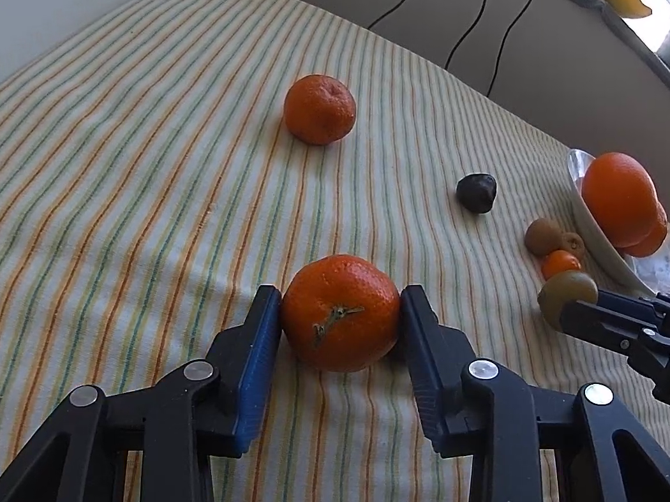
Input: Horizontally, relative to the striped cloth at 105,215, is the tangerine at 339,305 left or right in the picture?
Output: Right
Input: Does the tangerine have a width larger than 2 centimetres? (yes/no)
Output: Yes
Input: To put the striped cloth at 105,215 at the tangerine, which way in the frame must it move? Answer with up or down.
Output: Down
